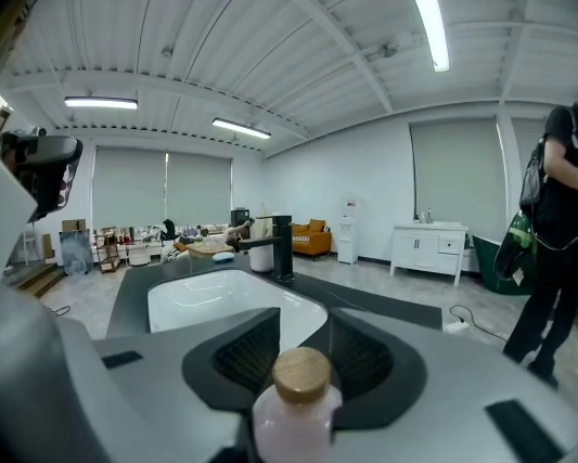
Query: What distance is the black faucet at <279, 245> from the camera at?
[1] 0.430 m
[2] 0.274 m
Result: 1
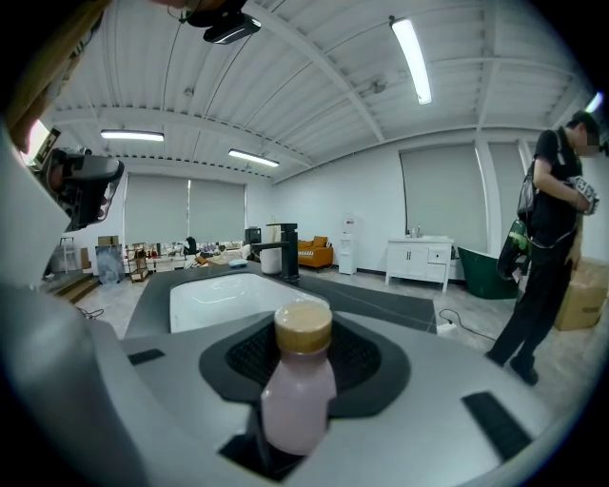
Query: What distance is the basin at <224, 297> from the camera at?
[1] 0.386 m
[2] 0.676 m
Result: 1
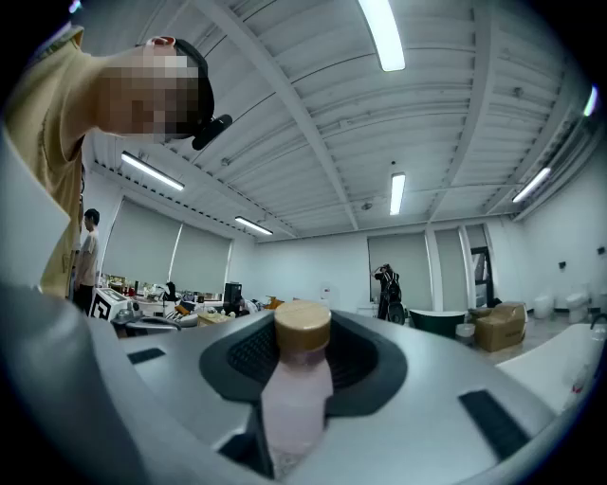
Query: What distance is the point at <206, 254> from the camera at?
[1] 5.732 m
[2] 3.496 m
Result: 2
